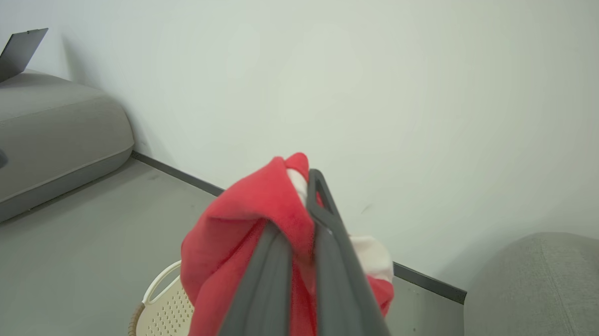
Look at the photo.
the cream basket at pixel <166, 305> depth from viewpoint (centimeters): 46.2
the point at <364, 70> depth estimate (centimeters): 49.4
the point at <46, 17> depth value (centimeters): 103.3
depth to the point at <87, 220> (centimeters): 79.9
